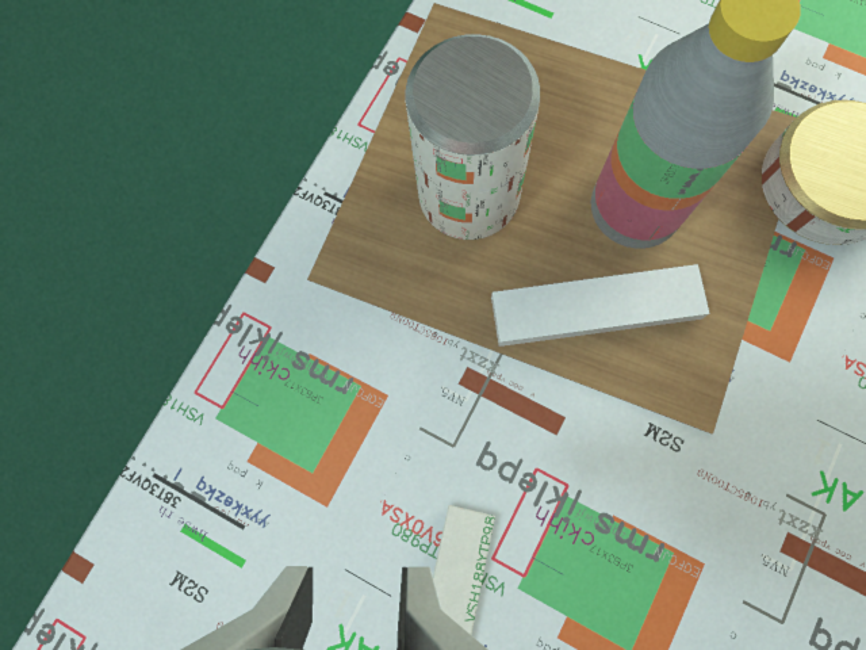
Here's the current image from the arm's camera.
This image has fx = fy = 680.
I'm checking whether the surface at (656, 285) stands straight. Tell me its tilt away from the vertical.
90°

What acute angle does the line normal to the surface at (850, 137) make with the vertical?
0°

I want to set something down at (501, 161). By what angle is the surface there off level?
90°

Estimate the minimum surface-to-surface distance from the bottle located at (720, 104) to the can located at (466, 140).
4.6 centimeters

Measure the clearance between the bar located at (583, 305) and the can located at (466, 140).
3.9 centimeters

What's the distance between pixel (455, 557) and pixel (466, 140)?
22.6 centimeters

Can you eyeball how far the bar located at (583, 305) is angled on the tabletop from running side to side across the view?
7°

